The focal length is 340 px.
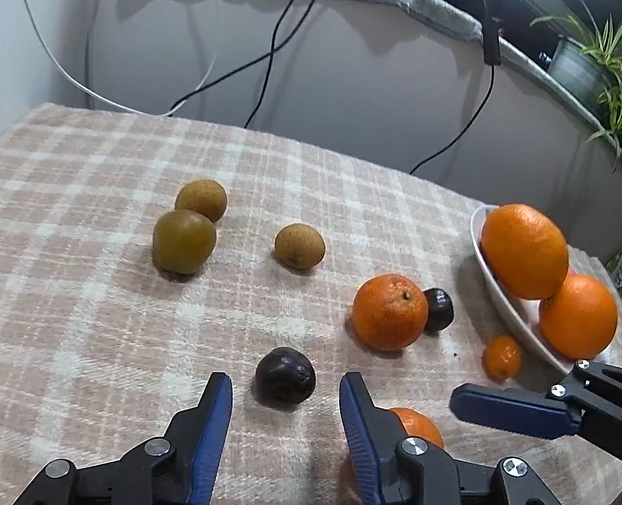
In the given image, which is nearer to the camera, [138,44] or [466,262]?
[466,262]

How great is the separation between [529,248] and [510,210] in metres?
0.032

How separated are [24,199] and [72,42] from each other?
0.267 meters

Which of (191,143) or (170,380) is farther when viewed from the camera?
(191,143)

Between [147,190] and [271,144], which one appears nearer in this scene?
[147,190]

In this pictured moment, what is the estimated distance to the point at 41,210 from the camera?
0.157m

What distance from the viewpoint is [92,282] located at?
0.140 metres

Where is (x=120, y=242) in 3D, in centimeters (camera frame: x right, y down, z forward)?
(-10.1, -0.7, 16.3)

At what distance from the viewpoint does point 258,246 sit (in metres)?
0.194

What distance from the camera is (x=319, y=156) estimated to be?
296 mm

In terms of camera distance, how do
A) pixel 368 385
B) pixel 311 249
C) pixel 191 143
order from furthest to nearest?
pixel 191 143 → pixel 311 249 → pixel 368 385

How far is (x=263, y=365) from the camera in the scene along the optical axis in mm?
130

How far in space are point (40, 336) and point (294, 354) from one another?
11.4 centimetres

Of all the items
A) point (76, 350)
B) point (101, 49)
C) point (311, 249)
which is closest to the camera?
point (76, 350)

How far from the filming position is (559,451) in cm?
15.3

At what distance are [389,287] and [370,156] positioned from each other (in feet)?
1.217

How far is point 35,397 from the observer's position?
9.3 centimetres

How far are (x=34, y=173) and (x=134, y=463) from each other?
0.217 metres

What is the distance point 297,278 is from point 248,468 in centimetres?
10.4

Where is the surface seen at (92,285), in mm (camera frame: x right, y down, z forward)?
(-104, 13, 139)

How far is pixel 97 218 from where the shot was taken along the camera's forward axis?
0.169 meters

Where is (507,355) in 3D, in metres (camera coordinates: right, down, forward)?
(0.122, 0.059, 0.177)

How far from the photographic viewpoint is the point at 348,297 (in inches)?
7.47
